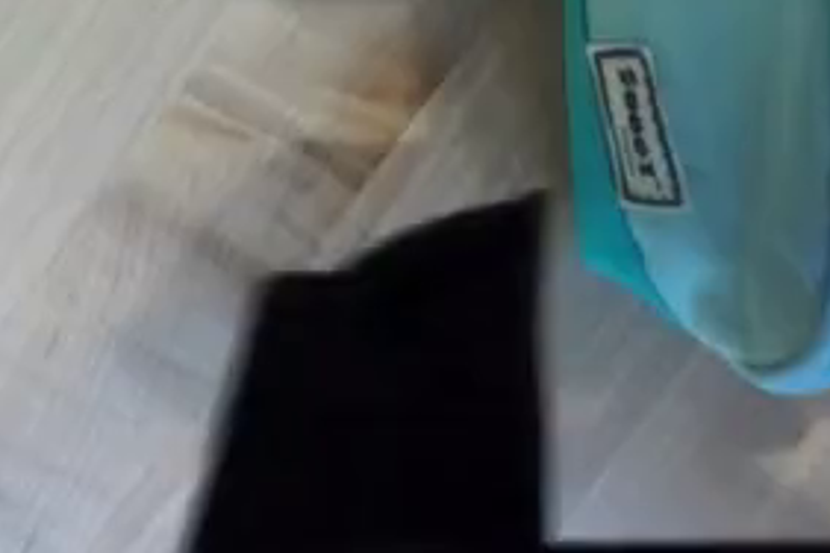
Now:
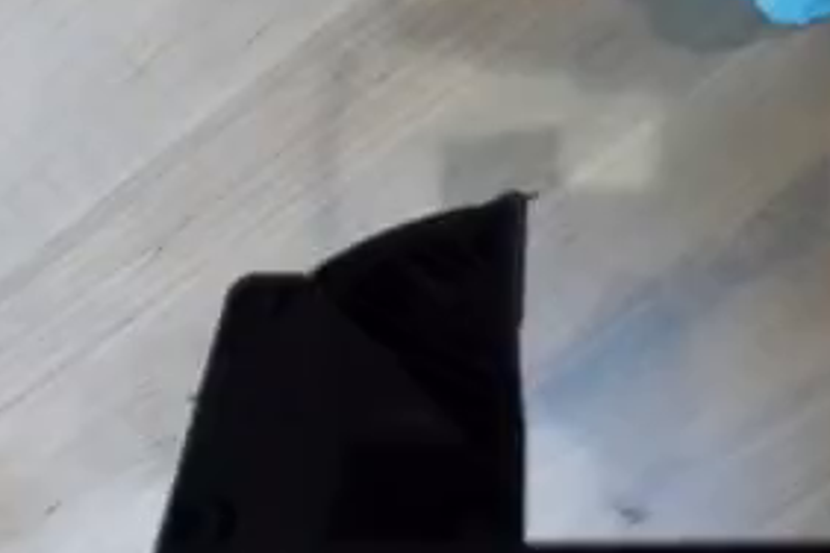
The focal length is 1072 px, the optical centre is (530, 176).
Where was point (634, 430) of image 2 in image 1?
out of view
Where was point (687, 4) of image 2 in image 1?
[610, 322]
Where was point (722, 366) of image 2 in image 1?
out of view
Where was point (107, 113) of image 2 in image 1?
out of view
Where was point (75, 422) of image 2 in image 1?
out of view
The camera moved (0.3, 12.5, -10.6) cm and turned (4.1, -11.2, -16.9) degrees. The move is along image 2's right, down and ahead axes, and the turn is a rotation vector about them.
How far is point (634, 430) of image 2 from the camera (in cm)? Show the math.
Same point in image 1: out of view, so can't triangulate
Estimated depth: about 37.3 cm
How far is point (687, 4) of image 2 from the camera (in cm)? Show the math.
Same point in image 1: (610, 322)
Lens distortion: small
Without the rotation = (610, 322) rotated by (-4.1, 11.2, 16.9) degrees = (766, 455)
Shift in y = 455 - 4 = 451 px
Pixels from centre = 455 - 176 = 279 px
Depth = (focal length * move down - pixels from centre * move ahead) / shift = (1072 * 12.5 - 279 * (-10.6)) / 451 = (13400 - (-2957.4)) / 451 = 16357.4 / 451 = 36.3 cm
